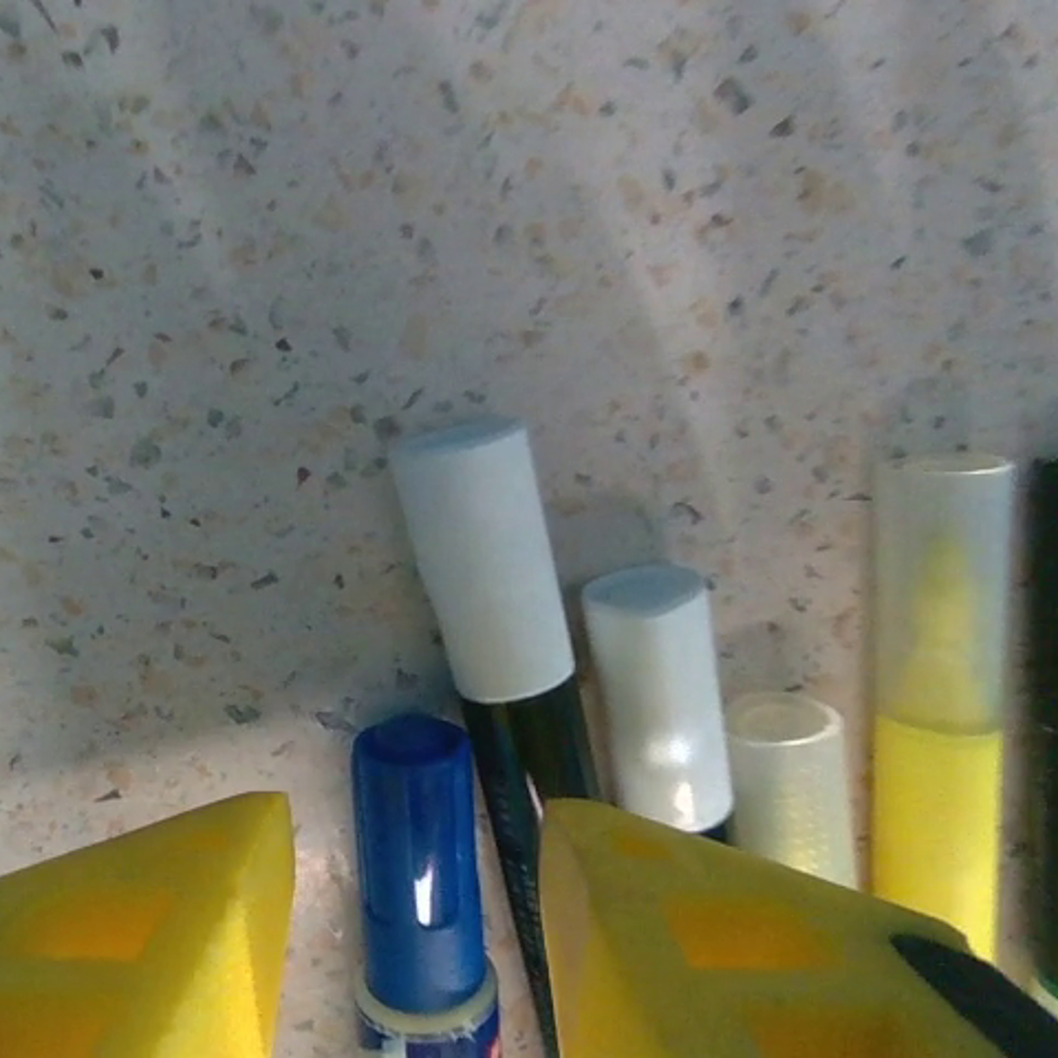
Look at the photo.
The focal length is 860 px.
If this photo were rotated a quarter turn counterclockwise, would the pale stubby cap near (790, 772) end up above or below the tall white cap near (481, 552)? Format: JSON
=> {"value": "above"}
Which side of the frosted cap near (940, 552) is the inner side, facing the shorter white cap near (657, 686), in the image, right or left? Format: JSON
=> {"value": "left"}
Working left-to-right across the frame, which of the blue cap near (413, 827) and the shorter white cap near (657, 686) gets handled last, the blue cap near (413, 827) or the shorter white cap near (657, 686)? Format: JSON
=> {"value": "the shorter white cap"}
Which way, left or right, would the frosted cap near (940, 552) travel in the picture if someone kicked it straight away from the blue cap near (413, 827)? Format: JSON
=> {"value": "right"}
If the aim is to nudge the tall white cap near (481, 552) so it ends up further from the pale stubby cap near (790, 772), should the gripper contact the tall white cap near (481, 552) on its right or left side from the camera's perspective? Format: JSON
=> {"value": "right"}
